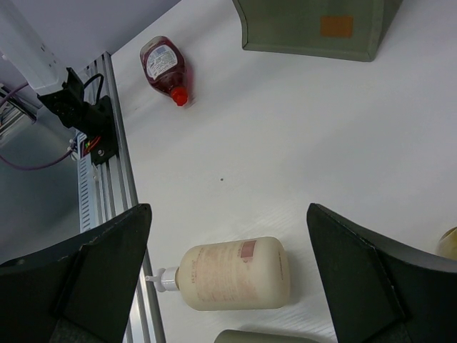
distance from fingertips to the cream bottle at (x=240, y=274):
16 cm
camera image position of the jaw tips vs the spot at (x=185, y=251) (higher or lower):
higher
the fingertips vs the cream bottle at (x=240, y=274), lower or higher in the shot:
higher
